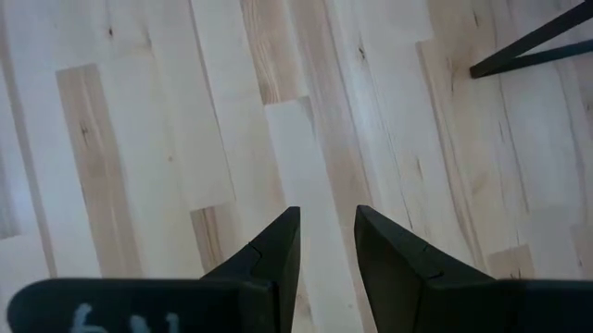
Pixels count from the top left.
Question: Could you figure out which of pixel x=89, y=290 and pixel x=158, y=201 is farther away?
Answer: Pixel x=158, y=201.

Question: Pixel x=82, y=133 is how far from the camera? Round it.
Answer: 0.27m.

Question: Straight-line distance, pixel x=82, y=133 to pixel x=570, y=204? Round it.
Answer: 0.46m.

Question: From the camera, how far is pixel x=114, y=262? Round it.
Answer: 0.27m.

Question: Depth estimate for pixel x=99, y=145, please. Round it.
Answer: 0.27m.

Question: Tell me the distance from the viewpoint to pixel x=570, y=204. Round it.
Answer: 0.28m.

